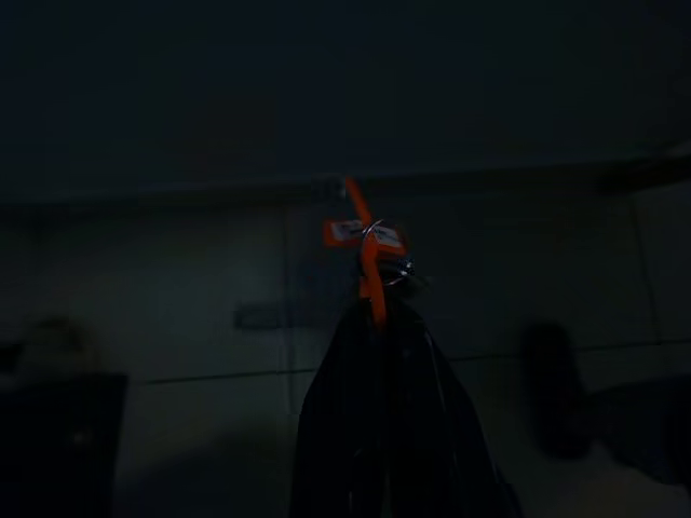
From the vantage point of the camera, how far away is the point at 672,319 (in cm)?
62.8

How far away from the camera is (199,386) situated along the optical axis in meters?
0.63

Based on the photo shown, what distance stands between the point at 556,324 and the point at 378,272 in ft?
1.96

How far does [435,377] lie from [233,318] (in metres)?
0.60

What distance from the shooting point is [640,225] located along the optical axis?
0.65m

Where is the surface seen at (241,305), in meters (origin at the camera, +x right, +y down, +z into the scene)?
(-0.153, 0.067, 0.641)

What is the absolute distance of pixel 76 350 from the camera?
63.4cm

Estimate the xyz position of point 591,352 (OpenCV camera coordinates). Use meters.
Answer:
(0.350, 0.131, 0.612)

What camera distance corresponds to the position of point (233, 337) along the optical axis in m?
0.64

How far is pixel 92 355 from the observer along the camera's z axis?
63.4 centimetres

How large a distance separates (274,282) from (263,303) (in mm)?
35

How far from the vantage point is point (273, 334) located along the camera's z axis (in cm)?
63.5

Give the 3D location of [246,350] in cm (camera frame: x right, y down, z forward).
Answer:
(-14.4, 13.1, 63.3)

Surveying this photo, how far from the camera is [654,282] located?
0.64 metres

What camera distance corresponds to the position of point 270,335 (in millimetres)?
635

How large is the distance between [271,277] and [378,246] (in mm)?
553
